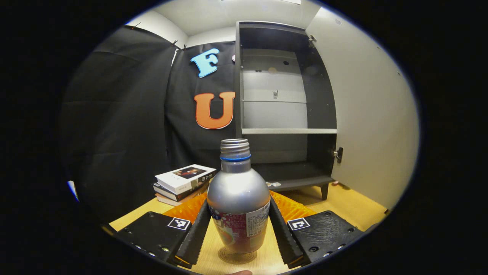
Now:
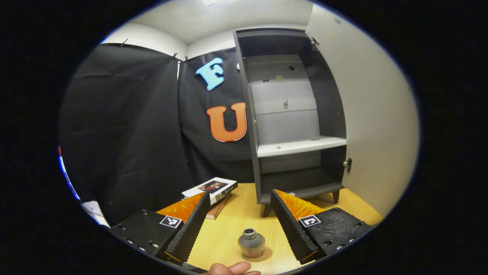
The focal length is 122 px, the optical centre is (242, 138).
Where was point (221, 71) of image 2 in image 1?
[216, 60]
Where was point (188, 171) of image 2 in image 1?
[166, 157]
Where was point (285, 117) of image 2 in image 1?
[273, 107]
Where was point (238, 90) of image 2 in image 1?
[230, 80]
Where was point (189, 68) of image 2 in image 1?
[185, 56]
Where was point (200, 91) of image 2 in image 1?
[191, 78]
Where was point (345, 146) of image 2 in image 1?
[335, 135]
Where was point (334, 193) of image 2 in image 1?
[323, 188]
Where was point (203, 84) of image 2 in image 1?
[195, 71]
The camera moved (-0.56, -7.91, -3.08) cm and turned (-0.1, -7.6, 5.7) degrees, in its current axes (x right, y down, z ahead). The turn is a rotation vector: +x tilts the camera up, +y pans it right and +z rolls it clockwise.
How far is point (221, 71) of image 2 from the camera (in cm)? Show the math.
Match in image 1: (216, 60)
Lens distortion: too large to triangulate
Depth ≈ 84.5 cm
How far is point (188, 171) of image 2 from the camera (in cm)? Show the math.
Match in image 1: (166, 157)
Lens distortion: too large to triangulate
Depth ≈ 88.1 cm
